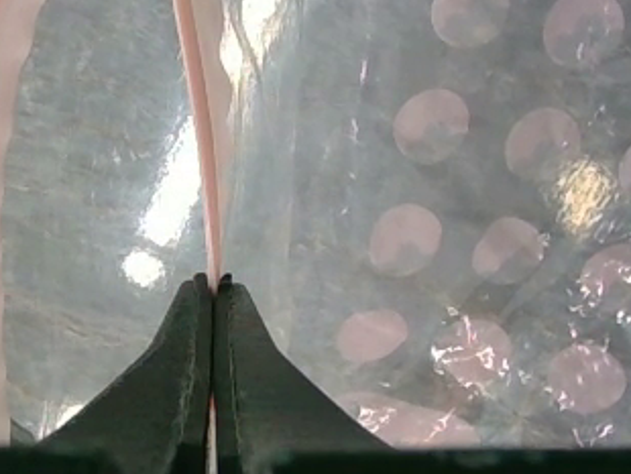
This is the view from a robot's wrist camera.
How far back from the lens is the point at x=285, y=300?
Approximately 13.1 inches.
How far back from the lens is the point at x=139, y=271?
Approximately 13.6 inches.
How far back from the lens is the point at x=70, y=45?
Approximately 13.0 inches.
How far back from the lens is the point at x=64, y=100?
Approximately 13.2 inches.
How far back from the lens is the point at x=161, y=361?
Approximately 4.0 inches.
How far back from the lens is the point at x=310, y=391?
Approximately 3.7 inches.
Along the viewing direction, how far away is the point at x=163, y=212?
Approximately 13.3 inches.
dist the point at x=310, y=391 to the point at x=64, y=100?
Approximately 10.8 inches.
